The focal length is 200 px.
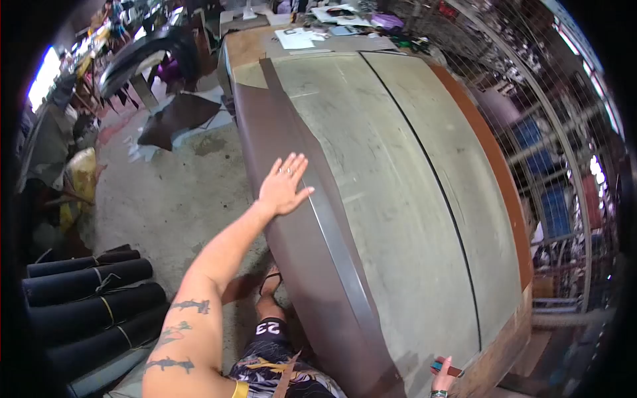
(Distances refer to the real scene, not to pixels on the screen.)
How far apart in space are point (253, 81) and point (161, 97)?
167.3 cm

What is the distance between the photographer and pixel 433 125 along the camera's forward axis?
71.9 cm

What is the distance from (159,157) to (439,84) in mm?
2096

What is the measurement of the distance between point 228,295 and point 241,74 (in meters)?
1.236

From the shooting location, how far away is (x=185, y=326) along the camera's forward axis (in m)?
0.188

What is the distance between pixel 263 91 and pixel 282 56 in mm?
254

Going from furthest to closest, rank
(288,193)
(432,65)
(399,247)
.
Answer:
(432,65)
(399,247)
(288,193)

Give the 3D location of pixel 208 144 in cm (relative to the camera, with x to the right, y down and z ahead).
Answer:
(-88.5, -49.0, 138.0)

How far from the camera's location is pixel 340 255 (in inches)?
20.68

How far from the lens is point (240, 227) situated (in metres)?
0.401

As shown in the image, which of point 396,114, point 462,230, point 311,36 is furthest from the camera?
point 311,36

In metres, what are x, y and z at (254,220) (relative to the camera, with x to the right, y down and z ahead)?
(-0.143, 0.031, 0.426)

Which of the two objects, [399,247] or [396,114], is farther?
[396,114]

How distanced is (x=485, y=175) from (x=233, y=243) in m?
1.003

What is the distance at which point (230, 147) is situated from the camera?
1432 mm

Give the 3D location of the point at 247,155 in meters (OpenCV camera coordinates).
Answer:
(-0.233, -0.163, 0.601)

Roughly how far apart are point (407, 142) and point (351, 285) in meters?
0.516

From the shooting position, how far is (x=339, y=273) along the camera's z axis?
513 millimetres

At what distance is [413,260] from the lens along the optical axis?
0.559 meters

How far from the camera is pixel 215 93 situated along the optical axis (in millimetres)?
1441

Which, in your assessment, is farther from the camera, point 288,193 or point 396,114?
point 396,114

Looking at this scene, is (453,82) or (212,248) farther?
(453,82)

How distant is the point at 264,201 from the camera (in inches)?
18.70
